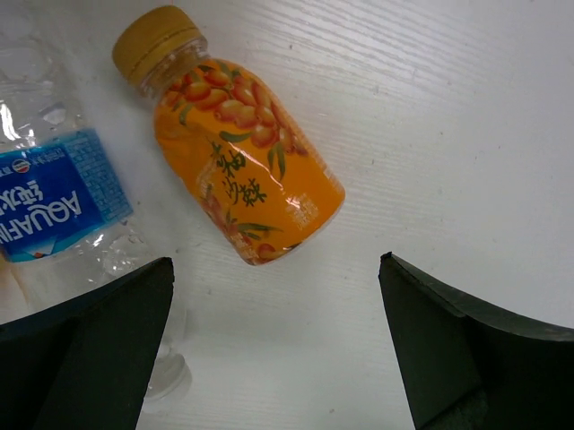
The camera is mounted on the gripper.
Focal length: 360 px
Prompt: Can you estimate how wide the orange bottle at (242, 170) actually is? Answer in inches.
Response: About 2.3 inches, judging by the image.

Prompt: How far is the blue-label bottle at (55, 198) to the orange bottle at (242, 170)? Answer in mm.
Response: ~77 millimeters

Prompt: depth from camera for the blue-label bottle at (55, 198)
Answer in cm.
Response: It's about 14.2 centimeters away.

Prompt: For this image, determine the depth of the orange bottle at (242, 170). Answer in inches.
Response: Close to 5.7 inches.

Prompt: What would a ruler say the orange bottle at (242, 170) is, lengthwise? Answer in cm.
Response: It measures roughly 11.5 centimeters.

